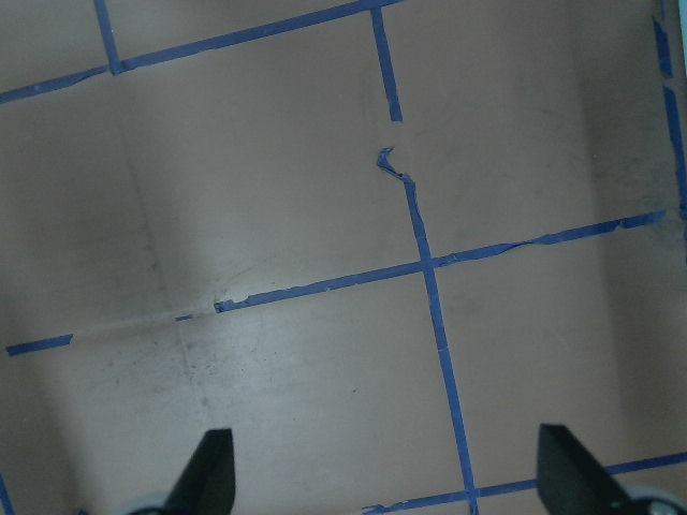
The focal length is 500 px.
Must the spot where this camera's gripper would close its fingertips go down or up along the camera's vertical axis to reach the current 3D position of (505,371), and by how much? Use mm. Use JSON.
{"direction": "down", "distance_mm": 54}

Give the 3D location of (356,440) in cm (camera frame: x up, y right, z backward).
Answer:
(-18.8, 0.7, -49.9)

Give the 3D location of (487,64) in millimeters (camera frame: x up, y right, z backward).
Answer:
(168, 122, -438)

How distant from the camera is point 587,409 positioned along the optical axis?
483 millimetres

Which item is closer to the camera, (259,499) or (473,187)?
(473,187)

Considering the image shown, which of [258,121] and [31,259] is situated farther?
[31,259]

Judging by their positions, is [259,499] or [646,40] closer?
[646,40]

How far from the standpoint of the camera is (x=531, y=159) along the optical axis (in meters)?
0.449

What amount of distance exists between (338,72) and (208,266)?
21.8 centimetres

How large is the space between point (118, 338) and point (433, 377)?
314 millimetres

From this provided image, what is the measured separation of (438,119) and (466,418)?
0.290 meters

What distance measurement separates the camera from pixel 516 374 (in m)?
0.481

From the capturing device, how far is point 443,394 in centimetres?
48.7

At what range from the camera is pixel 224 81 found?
1.478ft

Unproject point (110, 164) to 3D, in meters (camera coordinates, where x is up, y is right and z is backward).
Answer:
(0.084, -0.226, -0.467)

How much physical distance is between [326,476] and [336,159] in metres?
0.319

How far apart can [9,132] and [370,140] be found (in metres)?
0.342

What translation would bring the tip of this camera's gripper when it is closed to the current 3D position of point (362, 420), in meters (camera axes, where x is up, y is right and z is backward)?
(-0.106, 0.001, -0.336)

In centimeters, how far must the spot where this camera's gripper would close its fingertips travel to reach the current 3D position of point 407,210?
32.1

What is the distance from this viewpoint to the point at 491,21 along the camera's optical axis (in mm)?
433

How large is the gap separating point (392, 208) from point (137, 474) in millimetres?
381

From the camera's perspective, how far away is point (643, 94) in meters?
0.436

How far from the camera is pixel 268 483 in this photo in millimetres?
511

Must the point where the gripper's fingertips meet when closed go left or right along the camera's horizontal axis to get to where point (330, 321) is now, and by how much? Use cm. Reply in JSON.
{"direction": "left", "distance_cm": 3.0}

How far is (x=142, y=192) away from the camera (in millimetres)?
470
